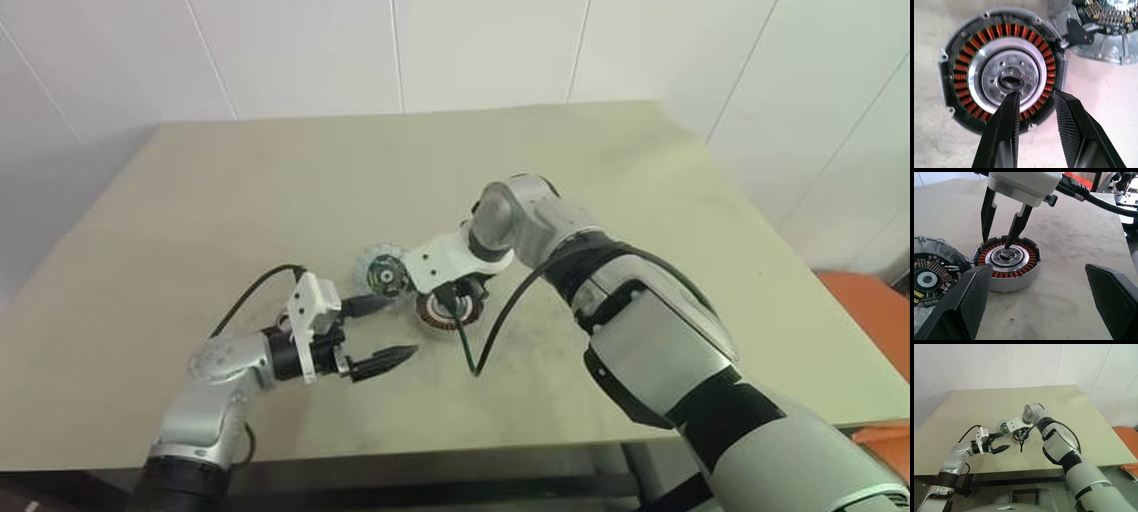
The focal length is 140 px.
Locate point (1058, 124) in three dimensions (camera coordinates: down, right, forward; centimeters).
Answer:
(2.6, 2.2, 9.0)

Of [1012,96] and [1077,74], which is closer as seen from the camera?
[1012,96]

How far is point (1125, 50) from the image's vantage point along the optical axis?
0.11 metres

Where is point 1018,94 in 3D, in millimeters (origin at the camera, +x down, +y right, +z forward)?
(6, -3, 86)

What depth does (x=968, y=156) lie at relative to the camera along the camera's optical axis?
0.13 metres

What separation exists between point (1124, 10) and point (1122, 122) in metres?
0.14

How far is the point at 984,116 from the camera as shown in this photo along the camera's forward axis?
104 millimetres

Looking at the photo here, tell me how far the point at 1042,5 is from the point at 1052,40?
0.103 feet

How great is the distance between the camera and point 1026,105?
0.364ft

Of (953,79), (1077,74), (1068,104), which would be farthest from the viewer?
(1077,74)

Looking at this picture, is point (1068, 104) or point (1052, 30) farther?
point (1052, 30)

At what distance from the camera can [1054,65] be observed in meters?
0.11

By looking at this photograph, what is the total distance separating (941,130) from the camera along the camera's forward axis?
0.382 ft

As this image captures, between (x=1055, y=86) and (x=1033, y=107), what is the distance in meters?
0.03

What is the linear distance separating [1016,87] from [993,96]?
18 mm

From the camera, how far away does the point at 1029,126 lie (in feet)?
0.37

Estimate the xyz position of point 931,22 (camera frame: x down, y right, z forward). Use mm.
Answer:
(-44, -66, 97)

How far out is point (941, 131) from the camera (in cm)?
11.6

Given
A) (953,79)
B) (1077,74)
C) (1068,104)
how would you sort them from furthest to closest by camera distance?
(1077,74) > (953,79) > (1068,104)

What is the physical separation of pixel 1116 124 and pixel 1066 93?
13.6 cm

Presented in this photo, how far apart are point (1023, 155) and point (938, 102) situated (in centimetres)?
9.7

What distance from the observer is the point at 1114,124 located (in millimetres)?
177

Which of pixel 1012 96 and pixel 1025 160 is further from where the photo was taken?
pixel 1025 160
